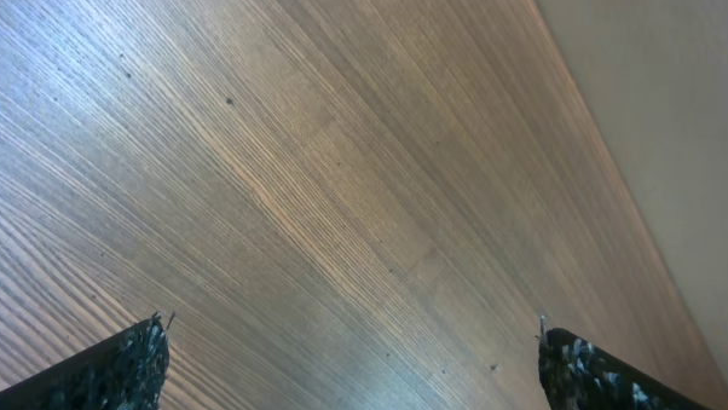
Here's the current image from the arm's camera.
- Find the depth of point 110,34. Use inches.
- It's 10.6 in away.
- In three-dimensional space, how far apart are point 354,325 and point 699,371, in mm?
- Somewhere around 674 mm.
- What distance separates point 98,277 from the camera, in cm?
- I'd say 27.4 cm.
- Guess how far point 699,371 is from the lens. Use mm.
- About 666 mm.
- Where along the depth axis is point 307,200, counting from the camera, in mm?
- Close to 340 mm.
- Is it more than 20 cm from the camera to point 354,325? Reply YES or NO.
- YES
